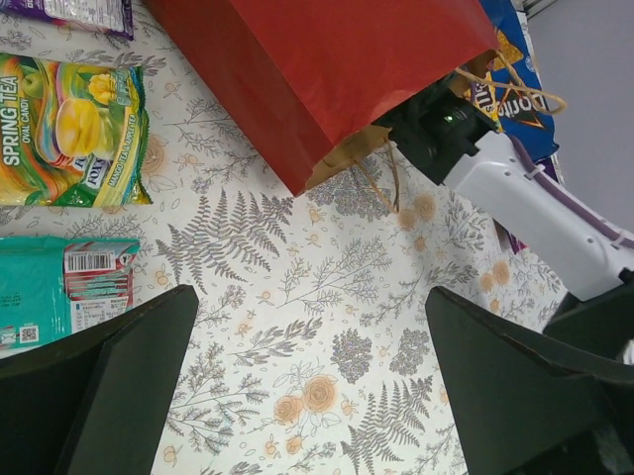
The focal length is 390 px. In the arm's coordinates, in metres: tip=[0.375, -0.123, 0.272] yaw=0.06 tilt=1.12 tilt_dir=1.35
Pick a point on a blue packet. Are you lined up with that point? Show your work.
Blue packet: pixel (62, 286)
Where the gripper would land if lowered straight down: (179, 302)
Error right in the picture ~ -0.095 m
Error up in the picture ~ 0.011 m
Picture right, in the arm's axes = (cos(yaw), sin(yaw)) = (cos(0.06), sin(0.06)) = (0.998, 0.060)
Picture up, in the arm's axes = (-sin(yaw), cos(yaw)) = (-0.060, 0.998)
Move = error right * picture right + error up * picture up = -0.095 * (0.998, 0.060) + 0.011 * (-0.060, 0.998) = (-0.095, 0.005) m
New position = tip + move = (0.375, -0.123) + (-0.095, 0.005) = (0.280, -0.118) m
Length of the move = sqrt((-0.095)**2 + 0.005**2) = 0.095 m
Lined up (within 0.02 m)? 0.095 >= 0.02, so no
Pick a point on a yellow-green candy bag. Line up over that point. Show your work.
Yellow-green candy bag: pixel (73, 119)
Where the gripper would land if lowered straight down: (179, 302)
Error right in the picture ~ -0.100 m
Error up in the picture ~ 0.149 m
Picture right, in the arm's axes = (cos(yaw), sin(yaw)) = (cos(0.06), sin(0.06)) = (0.998, 0.060)
Picture up, in the arm's axes = (-sin(yaw), cos(yaw)) = (-0.060, 0.998)
Move = error right * picture right + error up * picture up = -0.100 * (0.998, 0.060) + 0.149 * (-0.060, 0.998) = (-0.109, 0.143) m
New position = tip + move = (0.375, -0.123) + (-0.109, 0.143) = (0.266, 0.020) m
Length of the move = sqrt((-0.109)**2 + 0.143**2) = 0.180 m
Lined up to begin with (within 0.02 m)? 0.180 >= 0.02, so no
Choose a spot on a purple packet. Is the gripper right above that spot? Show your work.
Purple packet: pixel (93, 15)
Where the gripper would land if lowered straight down: (179, 302)
Error right in the picture ~ -0.095 m
Error up in the picture ~ 0.253 m
Picture right, in the arm's axes = (cos(yaw), sin(yaw)) = (cos(0.06), sin(0.06)) = (0.998, 0.060)
Picture up, in the arm's axes = (-sin(yaw), cos(yaw)) = (-0.060, 0.998)
Move = error right * picture right + error up * picture up = -0.095 * (0.998, 0.060) + 0.253 * (-0.060, 0.998) = (-0.110, 0.247) m
New position = tip + move = (0.375, -0.123) + (-0.110, 0.247) = (0.265, 0.124) m
Length of the move = sqrt((-0.110)**2 + 0.247**2) = 0.270 m
Lined up (within 0.02 m)? 0.270 >= 0.02, so no
